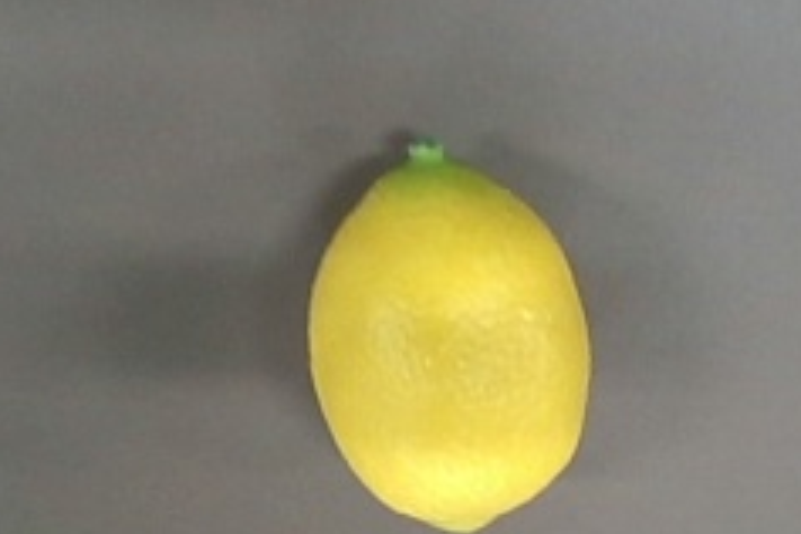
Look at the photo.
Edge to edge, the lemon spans 73mm.
